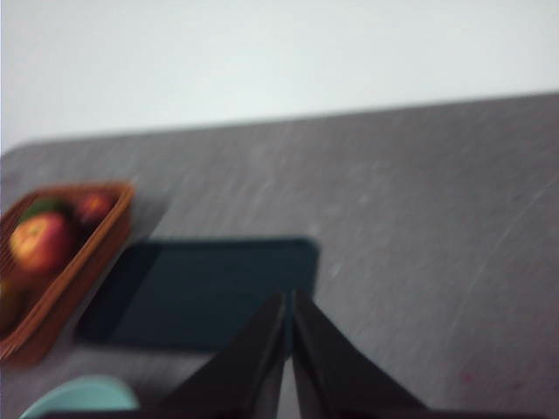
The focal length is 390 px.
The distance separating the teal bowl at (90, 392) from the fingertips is 30.2 centimeters.
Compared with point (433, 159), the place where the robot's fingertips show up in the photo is lower.
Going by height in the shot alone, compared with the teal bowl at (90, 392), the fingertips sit higher.
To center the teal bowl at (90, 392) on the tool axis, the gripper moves 16.8 centimeters to the left and 19.7 centimeters down.
